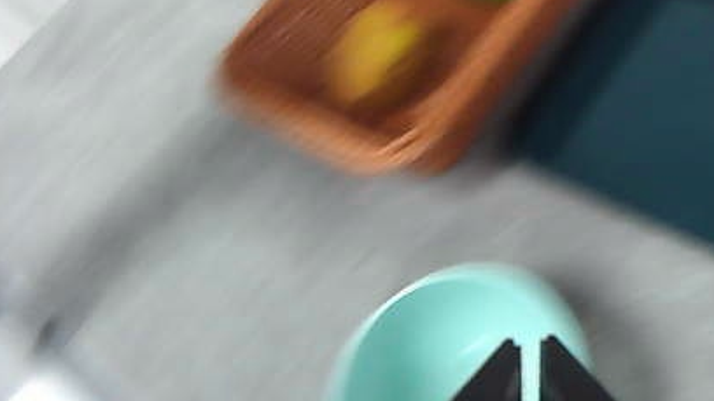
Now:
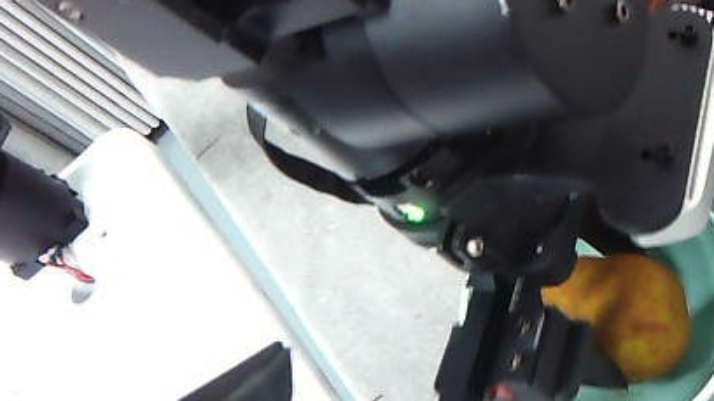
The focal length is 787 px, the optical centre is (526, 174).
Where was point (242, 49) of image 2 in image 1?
moved
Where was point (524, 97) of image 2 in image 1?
moved
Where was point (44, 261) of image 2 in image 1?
out of view
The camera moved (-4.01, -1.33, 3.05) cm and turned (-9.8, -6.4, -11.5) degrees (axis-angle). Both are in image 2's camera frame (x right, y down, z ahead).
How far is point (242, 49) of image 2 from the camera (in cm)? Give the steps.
Same point in image 1: it moved, so can't triangulate
Estimated depth ≈ 16.7 cm
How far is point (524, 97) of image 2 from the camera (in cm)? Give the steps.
Same point in image 1: it moved, so can't triangulate
Estimated depth ≈ 15.6 cm
